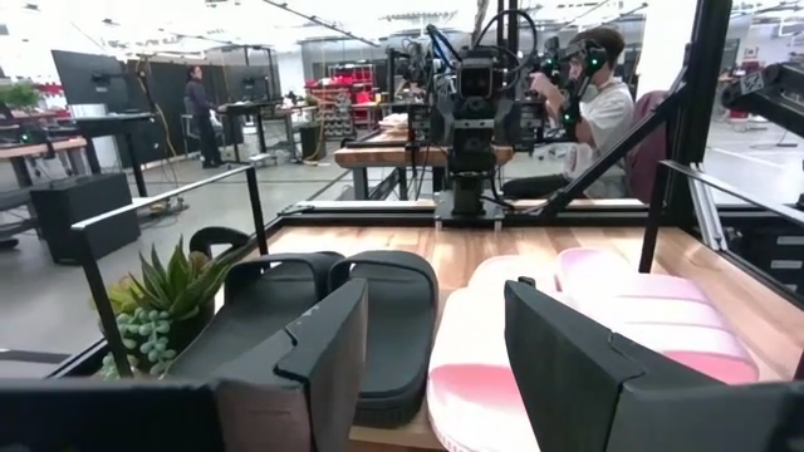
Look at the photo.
Across and up/down, how far is the small potted plant at pixel (163, 301) from where the TCP is pointing? Reply in plain English. Answer: It needs 0.229 m left and 0.131 m down.
In the left-right direction, how far is the pink slide at pixel (655, 308) from the fingers? Reply in plain English. Answer: My estimate is 0.158 m right.
Is the pink slide at pixel (655, 308) beyond where the jaws end up after a 0.1 m advance along their pointing direction? (Y/N) Answer: Y.
